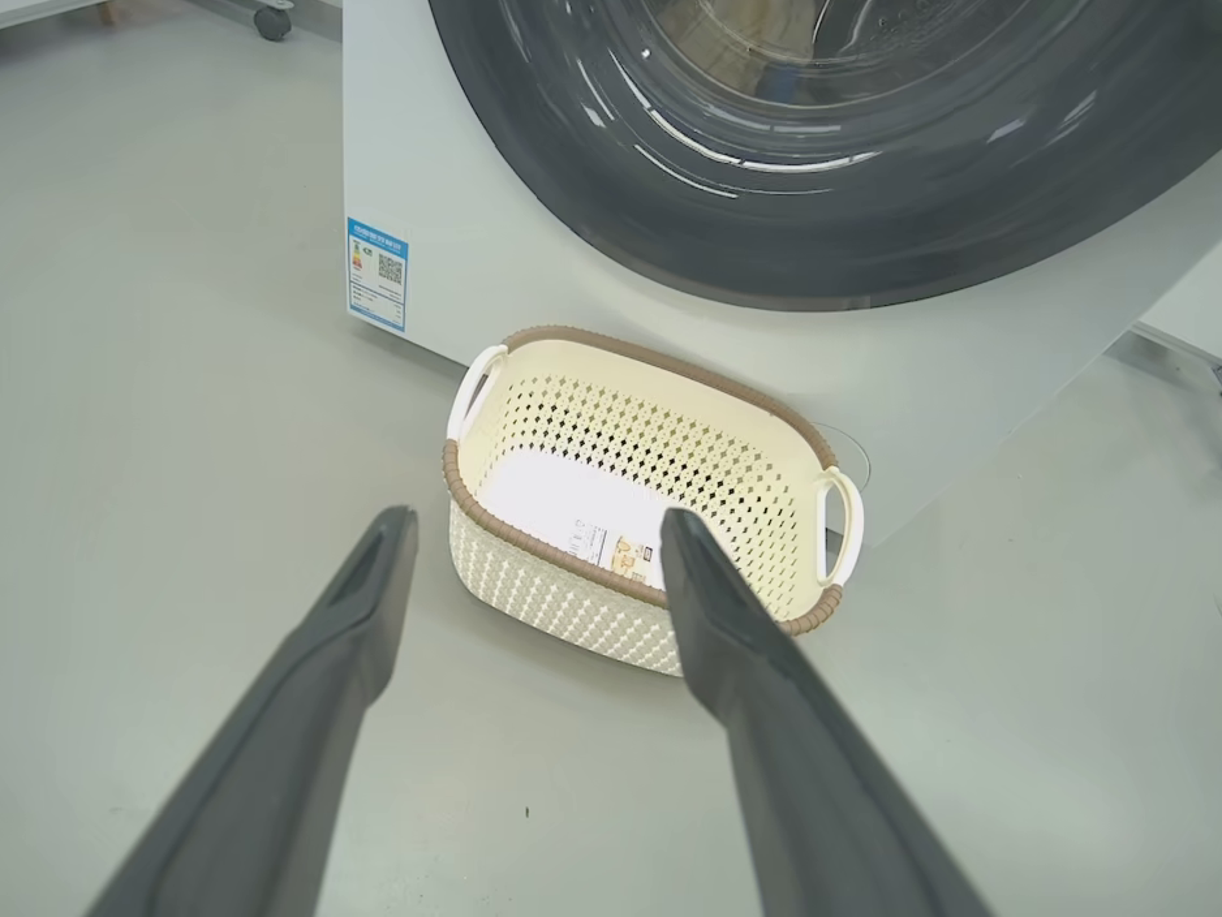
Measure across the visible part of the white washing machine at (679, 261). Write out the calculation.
Physical size ≈ 60.6 cm
Edge pixels: (348, 261), (1196, 261)
Size in the image = 1196 - 348 = 848 px
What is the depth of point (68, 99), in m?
0.86
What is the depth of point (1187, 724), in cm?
56.0
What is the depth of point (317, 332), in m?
0.66
